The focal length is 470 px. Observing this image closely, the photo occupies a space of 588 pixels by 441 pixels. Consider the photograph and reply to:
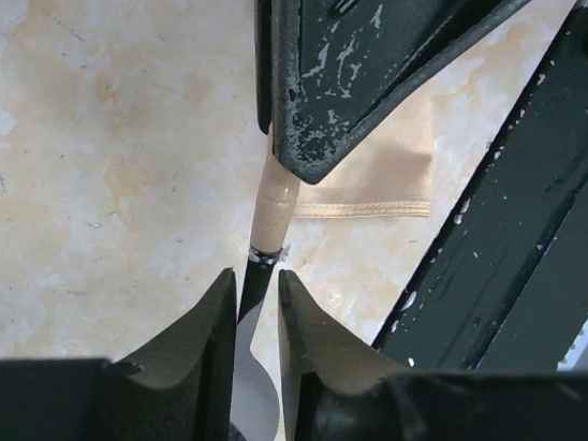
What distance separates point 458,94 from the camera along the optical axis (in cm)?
28.5

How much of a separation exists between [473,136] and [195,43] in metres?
0.174

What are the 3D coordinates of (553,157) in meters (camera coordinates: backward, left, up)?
(-0.302, -0.162, 0.040)

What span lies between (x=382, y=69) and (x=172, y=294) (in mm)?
198

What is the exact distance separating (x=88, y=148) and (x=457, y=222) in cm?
22.0

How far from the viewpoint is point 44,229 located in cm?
23.8

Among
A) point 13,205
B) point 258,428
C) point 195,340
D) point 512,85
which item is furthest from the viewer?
point 512,85

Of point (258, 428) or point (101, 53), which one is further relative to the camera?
point (101, 53)

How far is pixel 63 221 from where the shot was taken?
0.240m

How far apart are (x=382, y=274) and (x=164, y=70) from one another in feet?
0.566

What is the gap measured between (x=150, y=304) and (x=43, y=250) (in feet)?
0.212

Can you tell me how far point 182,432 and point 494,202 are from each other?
0.929 ft

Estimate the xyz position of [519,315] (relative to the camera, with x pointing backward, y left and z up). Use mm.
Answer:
(-306, -143, -61)

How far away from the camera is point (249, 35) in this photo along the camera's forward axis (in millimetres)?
253

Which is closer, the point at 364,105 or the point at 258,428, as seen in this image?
the point at 364,105

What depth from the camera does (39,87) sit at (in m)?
0.230

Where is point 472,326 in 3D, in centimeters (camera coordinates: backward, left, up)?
(-30.3, -11.3, -6.8)

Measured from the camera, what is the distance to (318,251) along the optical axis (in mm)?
276

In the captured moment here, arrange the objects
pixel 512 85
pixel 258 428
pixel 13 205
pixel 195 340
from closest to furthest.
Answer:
pixel 195 340
pixel 258 428
pixel 13 205
pixel 512 85

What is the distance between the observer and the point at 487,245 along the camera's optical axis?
29.9 cm

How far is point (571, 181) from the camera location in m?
0.306

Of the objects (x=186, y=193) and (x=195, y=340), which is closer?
(x=195, y=340)

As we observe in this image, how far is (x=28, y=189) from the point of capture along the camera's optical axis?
0.234 m
